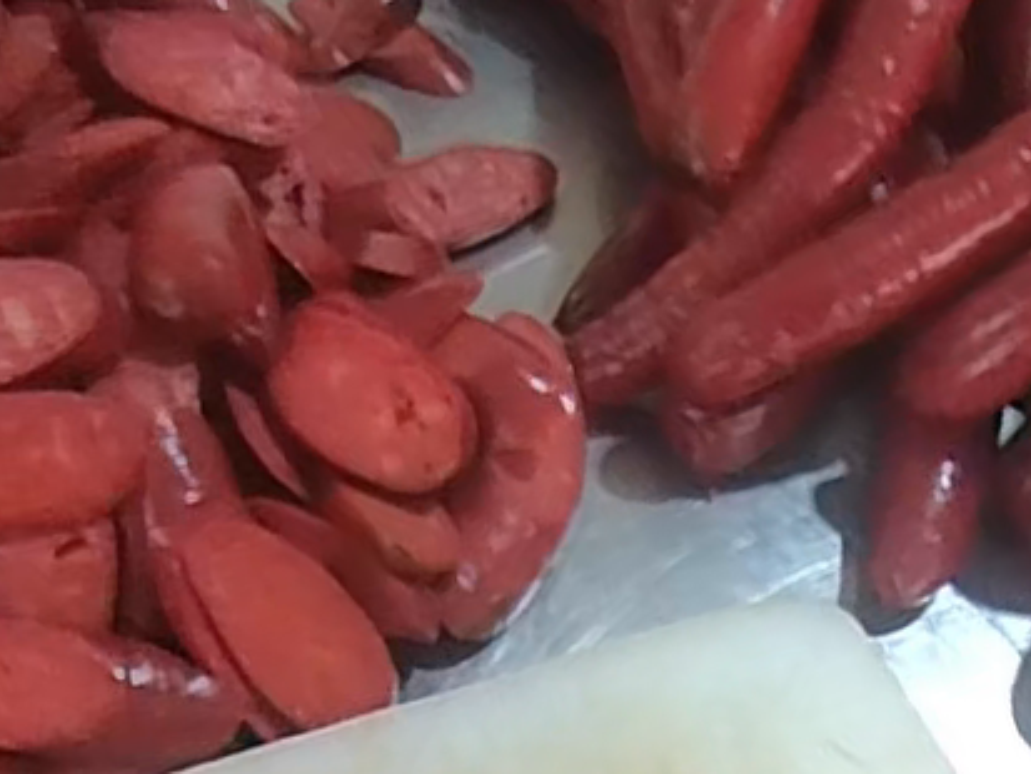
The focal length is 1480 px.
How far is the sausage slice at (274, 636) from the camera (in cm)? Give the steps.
Edge pixels: (215, 519), (354, 716)
Physical size ≈ 7.0 cm
Size in the image = sqrt((354 - 215)^2 + (716 - 519)^2) = 241 px
Distance = focal length * physical size / size in the image = 1480 * 7.0 / 241 = 43.0 cm
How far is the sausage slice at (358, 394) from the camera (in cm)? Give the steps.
Edge pixels: (284, 330), (463, 468)
Physical size ≈ 7.1 cm
Size in the image = sqrt((463 - 284)^2 + (468 - 330)^2) = 226 px
Distance = focal length * physical size / size in the image = 1480 * 7.1 / 226 = 46.5 cm
